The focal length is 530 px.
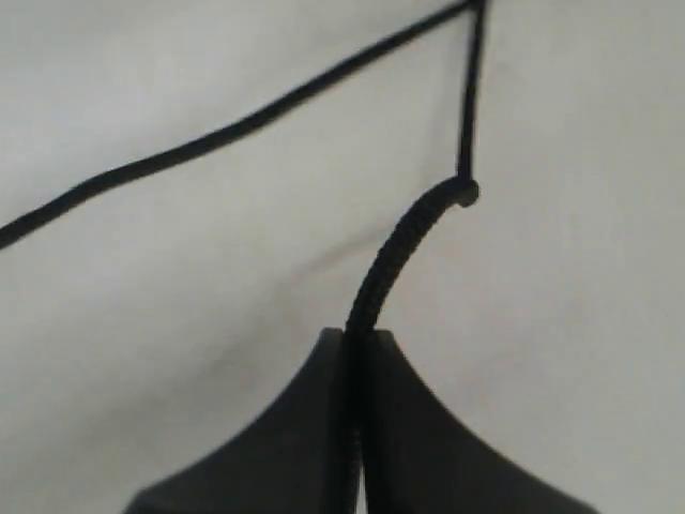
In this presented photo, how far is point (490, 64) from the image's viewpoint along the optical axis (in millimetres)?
269

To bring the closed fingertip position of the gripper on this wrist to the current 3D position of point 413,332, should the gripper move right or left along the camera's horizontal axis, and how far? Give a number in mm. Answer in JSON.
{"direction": "right", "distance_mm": 34}

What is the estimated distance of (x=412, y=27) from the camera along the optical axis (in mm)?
249

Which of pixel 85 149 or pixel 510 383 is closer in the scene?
pixel 85 149

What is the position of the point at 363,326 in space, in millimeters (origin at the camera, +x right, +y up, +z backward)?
(5, -21, -121)

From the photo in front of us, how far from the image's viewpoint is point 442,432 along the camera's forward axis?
7.6 cm

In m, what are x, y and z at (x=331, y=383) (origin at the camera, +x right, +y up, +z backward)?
(-0.002, -0.025, -0.090)

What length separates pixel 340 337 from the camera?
0.112 metres

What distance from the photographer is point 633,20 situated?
0.300 metres

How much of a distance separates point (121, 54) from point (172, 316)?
105 millimetres

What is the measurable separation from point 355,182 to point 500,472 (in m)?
0.188

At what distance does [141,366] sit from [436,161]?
16.2 centimetres

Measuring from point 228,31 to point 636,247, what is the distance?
10.02 inches

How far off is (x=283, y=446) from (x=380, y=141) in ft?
0.636

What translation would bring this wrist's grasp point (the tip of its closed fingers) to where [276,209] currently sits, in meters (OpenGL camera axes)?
(-0.030, 0.045, -0.111)

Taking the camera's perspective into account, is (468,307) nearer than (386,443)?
No

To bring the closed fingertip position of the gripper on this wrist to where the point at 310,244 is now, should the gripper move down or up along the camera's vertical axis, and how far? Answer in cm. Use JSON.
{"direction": "up", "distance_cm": 2.9}

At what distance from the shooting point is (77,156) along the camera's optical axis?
0.663ft

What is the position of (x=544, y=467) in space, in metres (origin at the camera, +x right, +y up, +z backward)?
(0.112, -0.128, -0.294)

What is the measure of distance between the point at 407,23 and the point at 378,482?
222 millimetres

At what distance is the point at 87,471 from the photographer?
20.9cm

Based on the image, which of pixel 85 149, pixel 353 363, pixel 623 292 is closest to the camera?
pixel 353 363

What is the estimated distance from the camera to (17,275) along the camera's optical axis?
198mm

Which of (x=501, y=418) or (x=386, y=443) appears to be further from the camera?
(x=501, y=418)

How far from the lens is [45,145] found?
7.79 inches

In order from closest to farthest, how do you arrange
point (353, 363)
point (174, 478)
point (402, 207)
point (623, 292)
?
point (174, 478) → point (353, 363) → point (402, 207) → point (623, 292)

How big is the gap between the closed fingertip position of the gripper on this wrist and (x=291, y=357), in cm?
12.0
